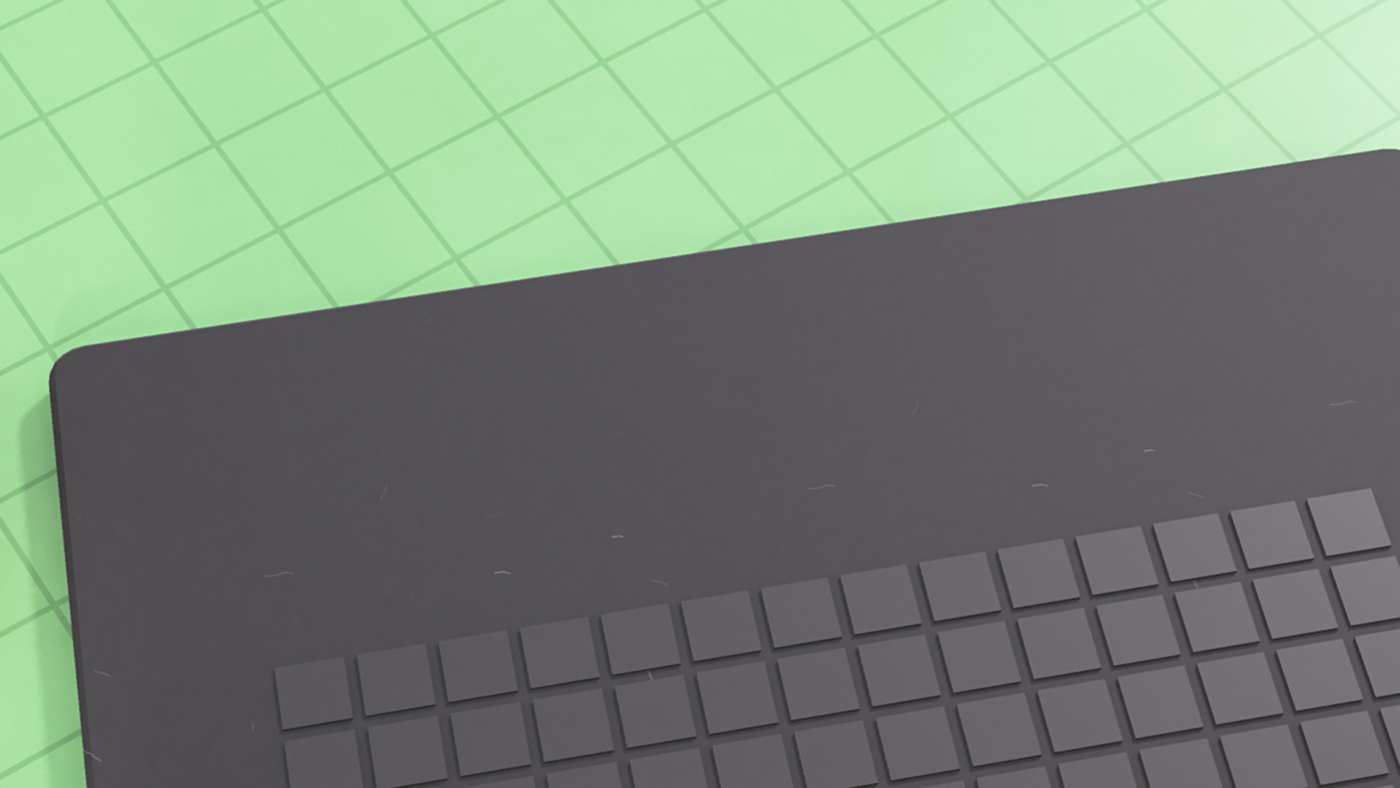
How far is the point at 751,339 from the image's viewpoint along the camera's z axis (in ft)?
2.51

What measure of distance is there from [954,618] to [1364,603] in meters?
0.10

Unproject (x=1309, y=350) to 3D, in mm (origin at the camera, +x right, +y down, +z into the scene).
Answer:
(150, -11, 765)

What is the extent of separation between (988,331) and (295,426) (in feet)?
0.56

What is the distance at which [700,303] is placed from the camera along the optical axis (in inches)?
30.35

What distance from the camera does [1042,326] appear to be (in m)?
0.77

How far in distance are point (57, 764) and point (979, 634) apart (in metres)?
0.21

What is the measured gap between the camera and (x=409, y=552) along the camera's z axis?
73.1 cm

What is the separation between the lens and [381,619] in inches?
28.40

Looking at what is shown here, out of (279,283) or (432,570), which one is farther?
(279,283)

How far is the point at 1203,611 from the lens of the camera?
0.72 metres

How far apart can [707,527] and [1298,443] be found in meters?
0.14

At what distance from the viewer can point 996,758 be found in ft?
2.30

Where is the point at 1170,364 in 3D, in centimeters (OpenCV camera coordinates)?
(11.6, -0.7, 76.2)

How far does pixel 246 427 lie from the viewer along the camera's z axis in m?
0.75

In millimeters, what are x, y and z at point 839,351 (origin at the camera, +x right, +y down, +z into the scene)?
(34, -10, 763)

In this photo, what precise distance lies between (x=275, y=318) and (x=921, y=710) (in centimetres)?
18.9

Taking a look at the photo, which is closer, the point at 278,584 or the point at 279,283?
the point at 278,584

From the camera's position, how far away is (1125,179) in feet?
2.65

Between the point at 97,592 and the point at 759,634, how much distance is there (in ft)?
0.51
